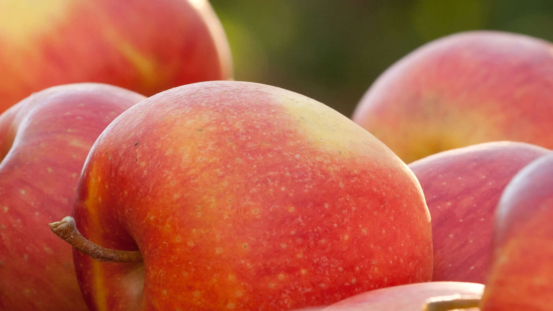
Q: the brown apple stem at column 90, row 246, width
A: Roughly 0.1 inches.
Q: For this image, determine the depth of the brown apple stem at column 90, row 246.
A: About 16.4 inches.
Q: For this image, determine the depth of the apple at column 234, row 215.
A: About 15.8 inches from the camera.
